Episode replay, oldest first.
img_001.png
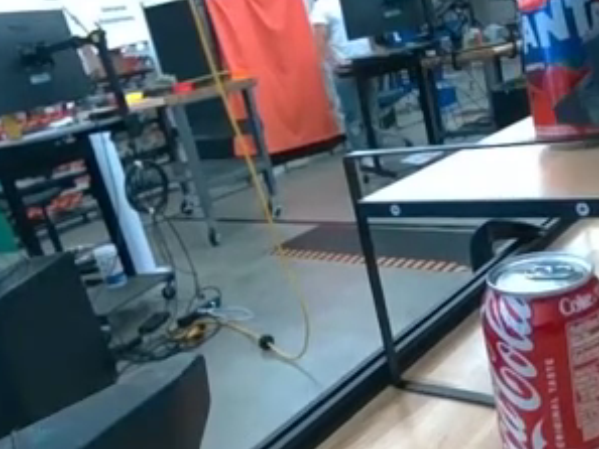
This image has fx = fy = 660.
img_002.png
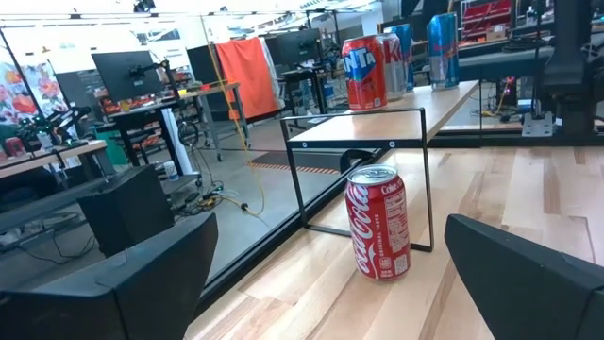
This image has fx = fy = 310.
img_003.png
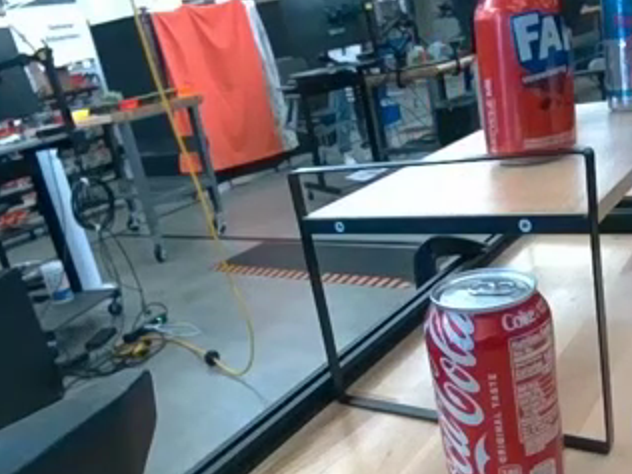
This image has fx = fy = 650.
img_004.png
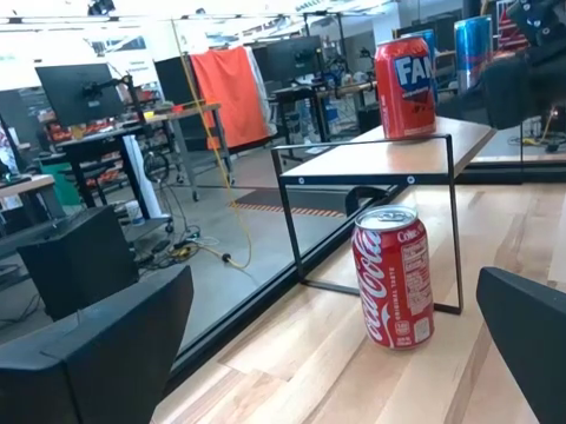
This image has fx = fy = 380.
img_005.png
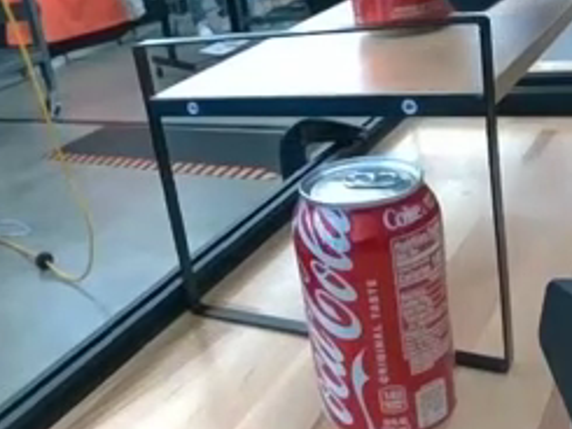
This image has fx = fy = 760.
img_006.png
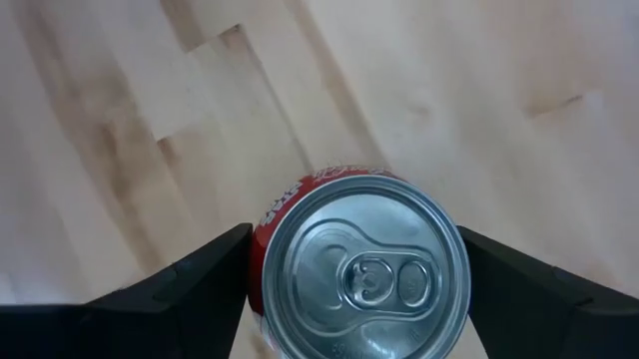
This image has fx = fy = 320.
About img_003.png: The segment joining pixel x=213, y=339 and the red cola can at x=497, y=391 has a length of 2.8m.
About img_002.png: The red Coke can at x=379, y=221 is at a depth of 0.3m.
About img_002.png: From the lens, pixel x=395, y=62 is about 0.6m away.
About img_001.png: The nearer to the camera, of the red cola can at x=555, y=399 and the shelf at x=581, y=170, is the red cola can.
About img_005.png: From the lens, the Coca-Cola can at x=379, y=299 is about 0.3m away.
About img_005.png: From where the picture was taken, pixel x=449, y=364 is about 0.4m away.
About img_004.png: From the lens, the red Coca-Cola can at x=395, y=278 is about 0.3m away.
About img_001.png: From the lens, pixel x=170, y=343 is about 3.1m away.
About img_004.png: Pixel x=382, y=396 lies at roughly 0.3m from the camera.
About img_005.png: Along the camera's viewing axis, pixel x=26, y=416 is 0.4m out.
